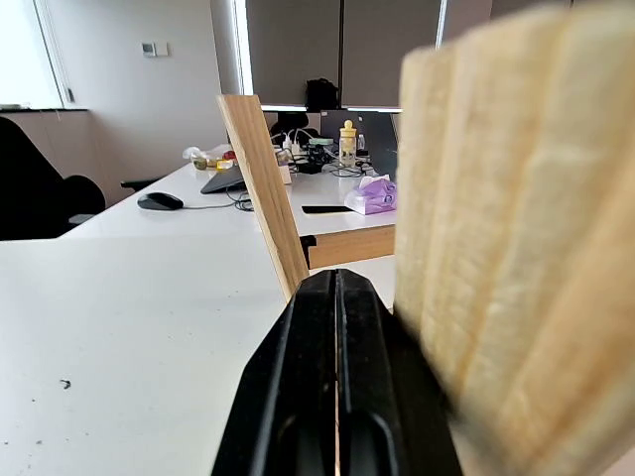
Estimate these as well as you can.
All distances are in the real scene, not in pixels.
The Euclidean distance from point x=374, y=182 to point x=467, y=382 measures 71.3 centimetres.
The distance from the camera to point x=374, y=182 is 73.7 centimetres.
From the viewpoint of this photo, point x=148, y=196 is 72.9 centimetres away.
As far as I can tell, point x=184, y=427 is 23.1 centimetres from the camera.
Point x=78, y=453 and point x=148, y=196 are 64.6 centimetres apart.
